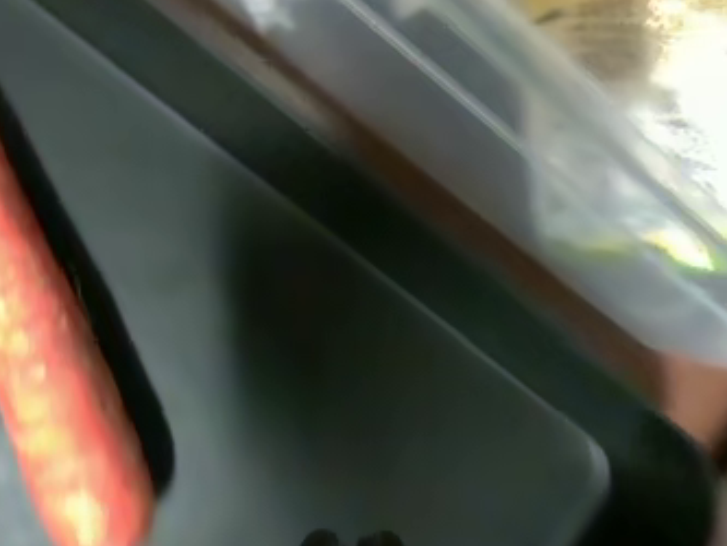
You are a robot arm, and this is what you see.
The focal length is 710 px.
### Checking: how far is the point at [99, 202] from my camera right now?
7.3 in.

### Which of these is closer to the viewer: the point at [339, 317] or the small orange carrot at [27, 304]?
The small orange carrot at [27, 304].

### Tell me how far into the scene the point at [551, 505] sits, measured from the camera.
8.4 in.

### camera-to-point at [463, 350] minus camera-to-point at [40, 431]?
2.1 in.

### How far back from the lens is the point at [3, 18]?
7.1 in.

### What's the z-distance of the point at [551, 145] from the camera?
6.9 in.

